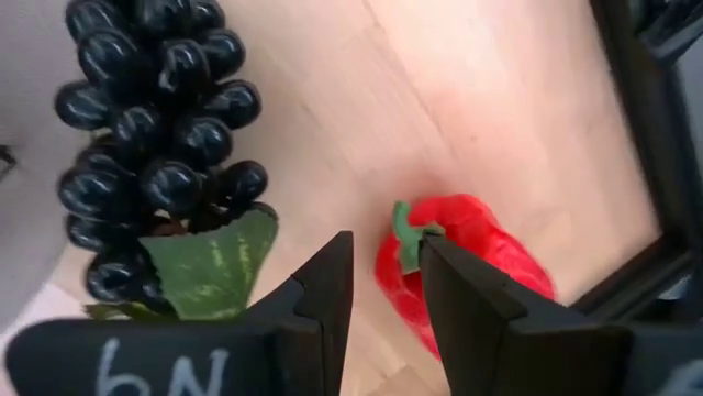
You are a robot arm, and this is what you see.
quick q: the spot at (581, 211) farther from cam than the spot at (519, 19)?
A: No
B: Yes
B
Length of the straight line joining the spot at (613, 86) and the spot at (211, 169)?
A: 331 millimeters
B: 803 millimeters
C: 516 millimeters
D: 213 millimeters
D
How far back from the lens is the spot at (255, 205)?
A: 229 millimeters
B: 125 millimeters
B
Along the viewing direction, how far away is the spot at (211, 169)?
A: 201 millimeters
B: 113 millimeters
B
